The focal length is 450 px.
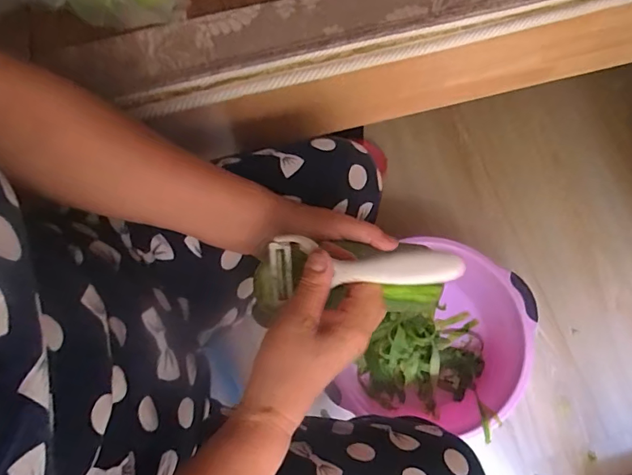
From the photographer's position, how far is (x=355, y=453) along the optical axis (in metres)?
0.384

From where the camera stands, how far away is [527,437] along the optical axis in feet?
2.444

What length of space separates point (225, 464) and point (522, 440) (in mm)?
663

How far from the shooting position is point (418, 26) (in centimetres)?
45.2

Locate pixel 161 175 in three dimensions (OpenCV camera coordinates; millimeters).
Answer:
(-116, -46, 361)

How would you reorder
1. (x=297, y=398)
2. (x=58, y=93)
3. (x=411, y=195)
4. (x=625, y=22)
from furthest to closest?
1. (x=411, y=195)
2. (x=625, y=22)
3. (x=58, y=93)
4. (x=297, y=398)

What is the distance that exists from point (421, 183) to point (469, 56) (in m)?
0.430

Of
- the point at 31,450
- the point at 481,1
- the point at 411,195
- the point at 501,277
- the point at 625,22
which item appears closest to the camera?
the point at 31,450

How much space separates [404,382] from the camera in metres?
0.769

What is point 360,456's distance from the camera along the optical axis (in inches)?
14.97

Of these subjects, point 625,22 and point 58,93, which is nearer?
point 58,93

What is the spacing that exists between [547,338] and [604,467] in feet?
0.773

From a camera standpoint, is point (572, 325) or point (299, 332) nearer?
point (299, 332)

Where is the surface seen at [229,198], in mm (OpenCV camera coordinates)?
(-71, -32, 390)

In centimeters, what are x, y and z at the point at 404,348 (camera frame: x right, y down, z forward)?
(16.0, 19.9, 78.6)

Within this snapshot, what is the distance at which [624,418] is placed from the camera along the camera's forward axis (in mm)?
753

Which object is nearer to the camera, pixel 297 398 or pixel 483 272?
pixel 297 398

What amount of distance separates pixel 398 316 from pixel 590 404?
1.265 ft

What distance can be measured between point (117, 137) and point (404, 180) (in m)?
0.688

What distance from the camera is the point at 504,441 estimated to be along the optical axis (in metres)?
0.744

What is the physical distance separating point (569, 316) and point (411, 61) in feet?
1.972

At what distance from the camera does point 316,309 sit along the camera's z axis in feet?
1.035

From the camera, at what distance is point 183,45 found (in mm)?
465
